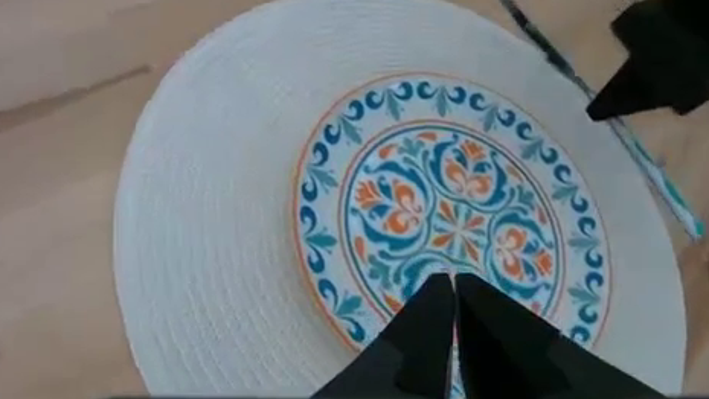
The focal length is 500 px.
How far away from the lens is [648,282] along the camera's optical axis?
1.079ft

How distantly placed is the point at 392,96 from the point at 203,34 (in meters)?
0.12

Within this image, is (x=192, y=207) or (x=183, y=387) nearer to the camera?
(x=183, y=387)

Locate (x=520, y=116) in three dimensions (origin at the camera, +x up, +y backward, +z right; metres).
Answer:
(0.058, -0.334, 0.116)

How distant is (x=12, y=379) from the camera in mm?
206

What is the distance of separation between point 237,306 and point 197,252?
3.3 cm

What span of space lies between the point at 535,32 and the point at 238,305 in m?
0.33

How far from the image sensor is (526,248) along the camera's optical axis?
303mm

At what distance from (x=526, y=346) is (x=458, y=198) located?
0.24m

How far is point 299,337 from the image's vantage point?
0.796 ft

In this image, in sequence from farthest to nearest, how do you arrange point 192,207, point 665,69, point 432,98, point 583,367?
point 432,98 → point 192,207 → point 665,69 → point 583,367

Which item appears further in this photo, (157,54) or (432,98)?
(432,98)

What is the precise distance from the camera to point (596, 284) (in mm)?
298

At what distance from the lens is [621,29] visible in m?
0.21

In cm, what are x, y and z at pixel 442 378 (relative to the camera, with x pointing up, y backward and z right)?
(-2.3, -6.1, 1.1)

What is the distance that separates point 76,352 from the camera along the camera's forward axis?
21.6 cm

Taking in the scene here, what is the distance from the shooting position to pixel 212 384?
0.22m

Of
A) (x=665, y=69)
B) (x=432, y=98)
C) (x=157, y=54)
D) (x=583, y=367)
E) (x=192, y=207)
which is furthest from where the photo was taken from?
(x=432, y=98)

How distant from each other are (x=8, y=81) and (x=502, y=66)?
0.31 m

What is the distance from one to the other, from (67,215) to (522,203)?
253mm

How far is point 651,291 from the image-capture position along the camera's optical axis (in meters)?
0.33

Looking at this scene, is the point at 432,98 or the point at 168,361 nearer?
the point at 168,361

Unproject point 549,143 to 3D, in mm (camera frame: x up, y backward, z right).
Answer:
(39, -332, 136)
